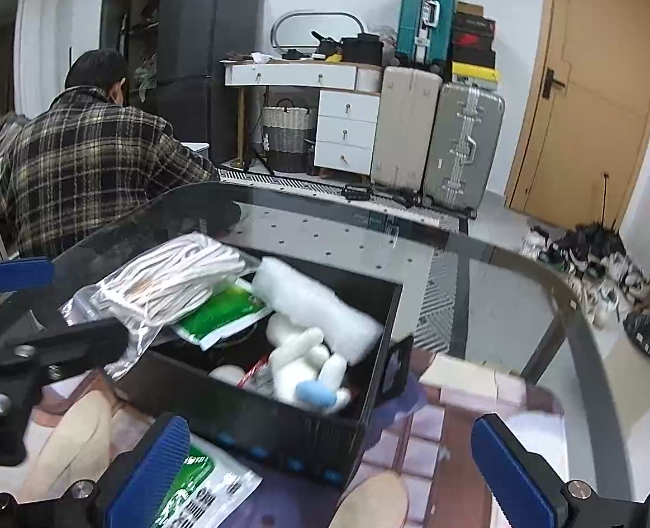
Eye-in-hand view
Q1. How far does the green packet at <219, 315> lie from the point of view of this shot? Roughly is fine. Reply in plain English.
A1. The depth of the green packet at <219, 315> is 0.20m.

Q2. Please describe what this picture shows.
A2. The picture shows black and blue gripper parts near a glass table with assorted items in a dark container, while a person sits facing away in a room with a white desk, suitcases and shoes by a door.

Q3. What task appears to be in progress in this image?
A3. Small household items appear to be being sorted into or out of a dark container.

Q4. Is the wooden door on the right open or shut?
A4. The wooden door appears to be shut.

